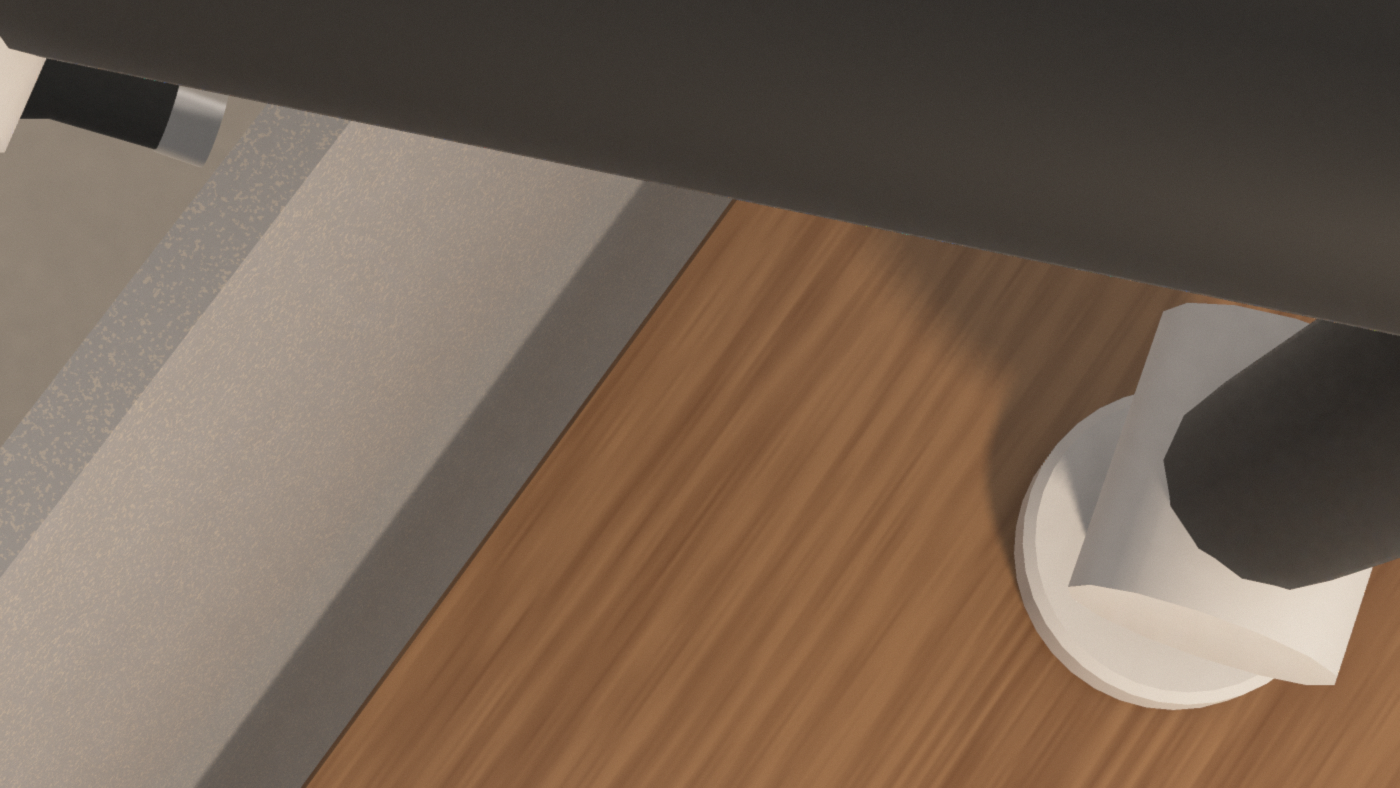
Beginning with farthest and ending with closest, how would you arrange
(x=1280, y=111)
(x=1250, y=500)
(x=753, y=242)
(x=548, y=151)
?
(x=753, y=242) → (x=1250, y=500) → (x=548, y=151) → (x=1280, y=111)

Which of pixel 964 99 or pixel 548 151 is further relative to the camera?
pixel 548 151

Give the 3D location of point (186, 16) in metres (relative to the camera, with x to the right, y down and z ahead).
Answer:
(-0.104, -0.076, 0.512)

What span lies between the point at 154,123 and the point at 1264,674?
41.5 centimetres

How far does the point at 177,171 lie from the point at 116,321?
1.273m

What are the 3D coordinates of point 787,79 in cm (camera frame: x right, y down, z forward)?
(1.6, -5.8, 46.7)

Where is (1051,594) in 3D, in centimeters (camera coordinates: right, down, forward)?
(12.6, 7.2, 90.6)

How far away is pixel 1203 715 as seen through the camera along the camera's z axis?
0.932 metres

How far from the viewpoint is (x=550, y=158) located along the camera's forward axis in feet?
1.662

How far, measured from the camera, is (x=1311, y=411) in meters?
0.619

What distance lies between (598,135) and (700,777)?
0.479 meters

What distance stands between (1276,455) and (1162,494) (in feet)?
0.384

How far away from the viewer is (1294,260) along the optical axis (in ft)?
1.467

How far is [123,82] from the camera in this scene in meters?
0.862

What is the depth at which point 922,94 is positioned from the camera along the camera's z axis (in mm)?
459

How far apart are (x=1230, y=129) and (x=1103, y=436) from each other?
0.483 metres

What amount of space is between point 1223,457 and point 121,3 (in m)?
0.336

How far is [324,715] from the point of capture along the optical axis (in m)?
1.122

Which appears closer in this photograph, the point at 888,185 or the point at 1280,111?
the point at 1280,111

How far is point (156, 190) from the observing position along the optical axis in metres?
1.869

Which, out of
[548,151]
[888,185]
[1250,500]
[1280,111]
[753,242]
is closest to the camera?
[1280,111]

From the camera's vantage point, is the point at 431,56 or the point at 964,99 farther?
the point at 431,56

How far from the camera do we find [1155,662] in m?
0.901
